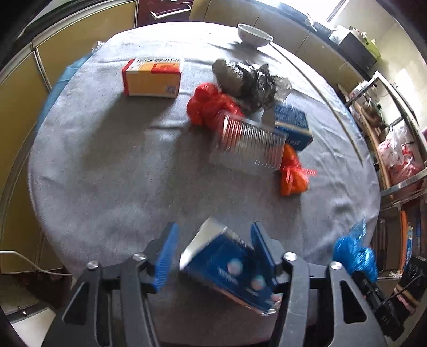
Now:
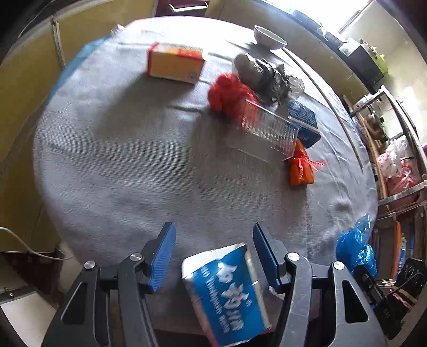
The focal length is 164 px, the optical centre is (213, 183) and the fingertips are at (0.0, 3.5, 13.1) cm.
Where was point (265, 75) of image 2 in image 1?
[246, 80]
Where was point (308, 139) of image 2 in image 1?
[299, 143]
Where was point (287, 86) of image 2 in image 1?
[272, 89]
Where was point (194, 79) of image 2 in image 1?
[174, 93]
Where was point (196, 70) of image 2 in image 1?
[174, 84]
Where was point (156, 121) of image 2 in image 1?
[137, 144]
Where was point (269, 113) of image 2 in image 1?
[250, 124]
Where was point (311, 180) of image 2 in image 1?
[304, 188]
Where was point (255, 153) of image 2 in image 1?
[241, 167]
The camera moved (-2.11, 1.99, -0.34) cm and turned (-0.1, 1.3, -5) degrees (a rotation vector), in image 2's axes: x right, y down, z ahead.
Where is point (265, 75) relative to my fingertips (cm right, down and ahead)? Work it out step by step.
Match in image 1: (246, 80)
Lens distortion: too large to triangulate
Depth by eye ≈ 18.8 cm
Right of the camera ≈ 7.4 cm
Down from the camera ≈ -15.3 cm
From the fingertips = (right, down, depth) − fingertips = (7.4, -15.3, 18.8) − (0.0, 3.5, 13.1) = (7.4, -18.8, 5.7) cm
Between the fingers? no
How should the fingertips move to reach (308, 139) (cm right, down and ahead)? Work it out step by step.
Match in image 1: (299, 143)
Lens distortion: too large to triangulate
Depth by eye ≈ 22.0 cm
Right of the camera ≈ 14.9 cm
Down from the camera ≈ -6.9 cm
From the fingertips = (right, down, depth) − fingertips = (14.9, -6.9, 22.0) − (0.0, 3.5, 13.1) = (14.9, -10.4, 8.9) cm
Between the fingers? no
